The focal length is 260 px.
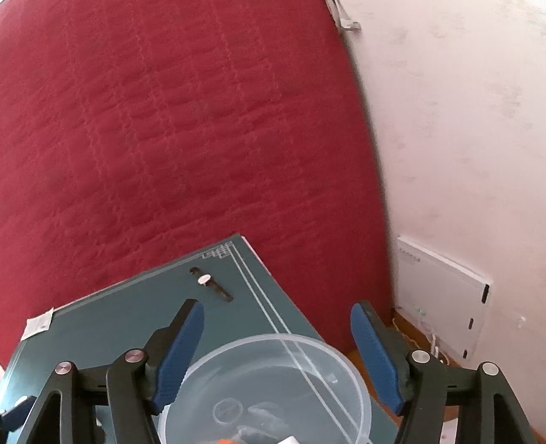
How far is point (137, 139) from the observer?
57.6cm

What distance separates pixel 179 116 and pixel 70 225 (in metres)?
0.420

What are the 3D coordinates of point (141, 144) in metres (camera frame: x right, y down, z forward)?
(-0.331, -0.198, 0.582)

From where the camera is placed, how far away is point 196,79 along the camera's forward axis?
58.3cm

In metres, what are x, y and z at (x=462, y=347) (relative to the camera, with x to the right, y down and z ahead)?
(0.626, 0.406, 0.623)

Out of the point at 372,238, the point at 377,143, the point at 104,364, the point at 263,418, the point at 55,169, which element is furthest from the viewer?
the point at 372,238

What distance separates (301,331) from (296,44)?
0.726m

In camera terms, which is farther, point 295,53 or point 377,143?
point 377,143

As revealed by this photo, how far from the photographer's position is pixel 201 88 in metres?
0.594

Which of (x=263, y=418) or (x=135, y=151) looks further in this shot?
(x=135, y=151)

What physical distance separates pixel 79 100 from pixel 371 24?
82.6cm

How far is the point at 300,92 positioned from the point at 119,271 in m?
0.708

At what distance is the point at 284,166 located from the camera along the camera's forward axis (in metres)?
0.713

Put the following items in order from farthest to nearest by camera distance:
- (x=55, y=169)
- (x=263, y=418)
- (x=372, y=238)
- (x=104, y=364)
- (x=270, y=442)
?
(x=372, y=238) > (x=55, y=169) > (x=104, y=364) > (x=263, y=418) > (x=270, y=442)

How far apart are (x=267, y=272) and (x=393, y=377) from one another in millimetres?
444

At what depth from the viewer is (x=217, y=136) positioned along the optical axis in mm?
638

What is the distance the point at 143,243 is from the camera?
2.104 feet

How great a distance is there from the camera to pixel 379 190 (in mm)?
843

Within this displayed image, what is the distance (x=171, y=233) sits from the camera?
0.661m

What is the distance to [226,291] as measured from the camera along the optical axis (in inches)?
18.02

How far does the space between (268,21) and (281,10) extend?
6.4 centimetres

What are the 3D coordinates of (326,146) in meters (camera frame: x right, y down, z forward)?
(0.156, -0.222, 0.738)

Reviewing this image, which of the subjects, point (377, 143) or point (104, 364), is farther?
point (377, 143)
